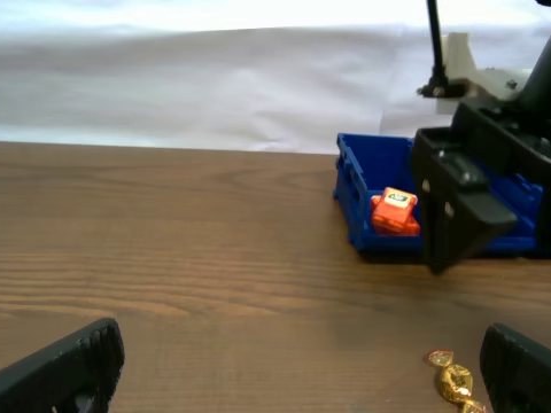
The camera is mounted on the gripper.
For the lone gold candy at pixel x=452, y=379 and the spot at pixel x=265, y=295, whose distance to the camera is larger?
spot at pixel x=265, y=295

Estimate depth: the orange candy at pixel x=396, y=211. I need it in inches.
15.5

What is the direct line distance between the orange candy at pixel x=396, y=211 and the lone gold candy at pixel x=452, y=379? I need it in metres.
0.177

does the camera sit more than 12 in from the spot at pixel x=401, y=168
yes

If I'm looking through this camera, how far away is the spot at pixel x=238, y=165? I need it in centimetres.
57.3

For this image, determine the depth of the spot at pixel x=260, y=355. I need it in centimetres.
28.8

